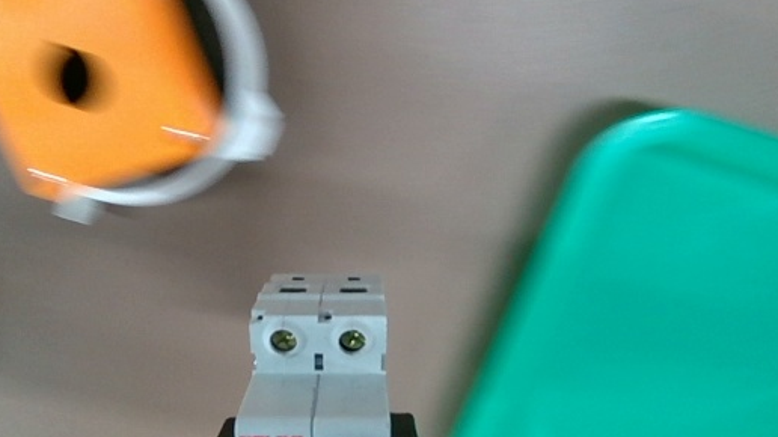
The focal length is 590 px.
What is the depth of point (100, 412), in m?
0.344
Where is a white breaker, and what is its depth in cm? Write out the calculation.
Pixel: (314, 412)
Opposite edges: (235, 424), (389, 424)
Size in the image = 389 - 235 = 154 px
Physical size ≈ 3.5 cm
Depth = focal length * physical size / size in the image = 590 * 3.5 / 154 = 13.4 cm
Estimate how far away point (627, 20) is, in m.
0.255
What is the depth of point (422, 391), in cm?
33.2
